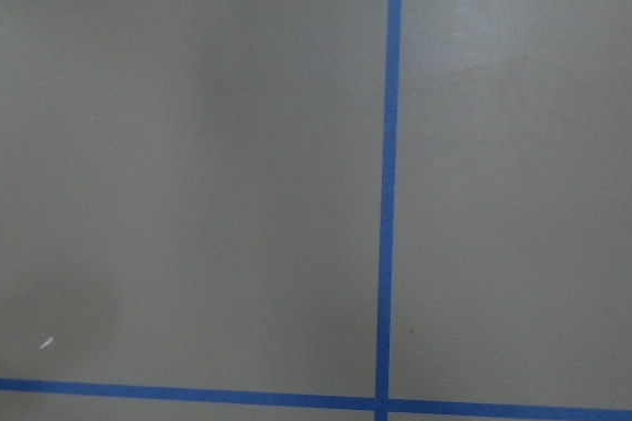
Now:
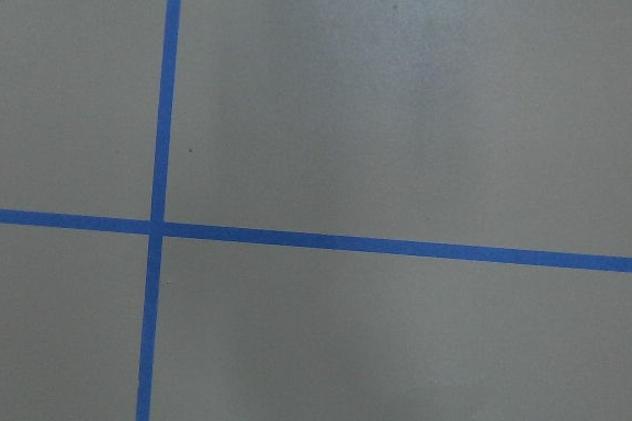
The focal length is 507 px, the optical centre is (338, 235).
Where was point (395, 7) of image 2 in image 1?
[601, 190]
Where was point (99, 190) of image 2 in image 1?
[325, 370]
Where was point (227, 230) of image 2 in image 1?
[450, 405]
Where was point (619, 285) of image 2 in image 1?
out of view
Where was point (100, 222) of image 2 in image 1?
[327, 399]
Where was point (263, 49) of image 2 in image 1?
[476, 235]
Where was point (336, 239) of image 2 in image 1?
[556, 411]
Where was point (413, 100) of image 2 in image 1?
[624, 277]
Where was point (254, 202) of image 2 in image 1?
[474, 377]
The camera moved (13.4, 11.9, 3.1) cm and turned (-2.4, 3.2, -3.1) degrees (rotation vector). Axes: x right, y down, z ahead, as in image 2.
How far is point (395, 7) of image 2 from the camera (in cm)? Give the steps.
Match in image 1: (601, 190)
Lens distortion: small
Corrected for the turn = (601, 190) rotated by (2.4, -3.2, 3.1) degrees = (570, 183)
Shift in y = 183 - 7 = 176 px
Pixels from centre = 183 - 235 = -52 px
Depth = (focal length * move down - pixels from centre * move ahead) / shift = (507 * 11.9 - (-52) * 3.1) / 176 = (6033.3 - (-161.2)) / 176 = 6194.5 / 176 = 35.2 cm
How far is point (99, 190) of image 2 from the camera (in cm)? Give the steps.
Match in image 1: (325, 370)
Lens distortion: small
Corrected for the turn = (325, 370) rotated by (2.4, -3.2, 3.1) degrees = (290, 346)
Shift in x = 290 - 99 = 191 px
Pixels from centre = 290 - 338 = -48 px
Depth = (focal length * move right - pixels from centre * move ahead) / shift = (507 * 13.4 - (-48) * 3.1) / 191 = (6793.8 - (-148.8)) / 191 = 6942.6 / 191 = 36.3 cm
